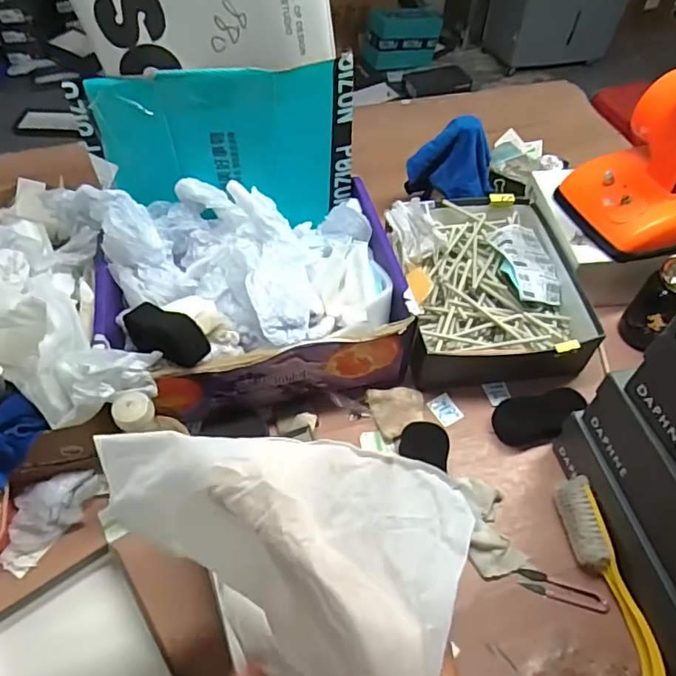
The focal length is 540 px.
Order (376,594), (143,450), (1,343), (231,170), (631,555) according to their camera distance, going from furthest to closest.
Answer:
(231,170) → (1,343) → (631,555) → (143,450) → (376,594)

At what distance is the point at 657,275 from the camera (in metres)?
0.784

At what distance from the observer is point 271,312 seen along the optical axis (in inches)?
26.36

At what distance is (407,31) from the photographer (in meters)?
2.500

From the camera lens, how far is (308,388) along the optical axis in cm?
76.0

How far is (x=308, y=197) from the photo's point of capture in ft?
2.723

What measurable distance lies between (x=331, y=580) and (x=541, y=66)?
2.754 m

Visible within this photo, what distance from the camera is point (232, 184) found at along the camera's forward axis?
2.557ft

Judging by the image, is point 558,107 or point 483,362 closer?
point 483,362

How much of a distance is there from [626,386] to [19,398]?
0.700 m

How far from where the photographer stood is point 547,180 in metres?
0.898

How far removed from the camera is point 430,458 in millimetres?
706

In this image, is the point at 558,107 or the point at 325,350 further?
the point at 558,107

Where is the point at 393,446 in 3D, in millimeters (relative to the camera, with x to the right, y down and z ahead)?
(75, 147, 738)

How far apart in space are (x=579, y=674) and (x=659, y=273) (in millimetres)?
530

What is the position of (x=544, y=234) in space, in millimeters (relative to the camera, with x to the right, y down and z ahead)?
(340, -171, 892)

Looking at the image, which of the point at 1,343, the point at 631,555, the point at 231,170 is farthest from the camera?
the point at 231,170

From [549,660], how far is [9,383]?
0.701m

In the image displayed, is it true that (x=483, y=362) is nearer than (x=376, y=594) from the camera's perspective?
No

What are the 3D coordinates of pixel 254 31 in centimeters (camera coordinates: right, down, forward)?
(-9.8, -36.1, 63.9)

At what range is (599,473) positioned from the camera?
64.4cm

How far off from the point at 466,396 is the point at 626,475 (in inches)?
10.28

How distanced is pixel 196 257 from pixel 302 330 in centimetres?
21.9
